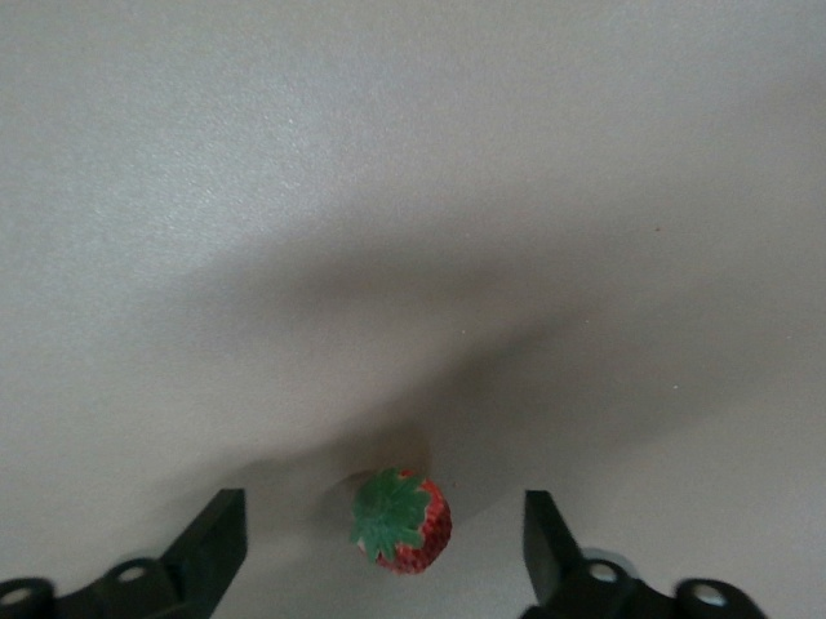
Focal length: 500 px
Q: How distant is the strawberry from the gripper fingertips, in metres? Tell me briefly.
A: About 0.012 meters.
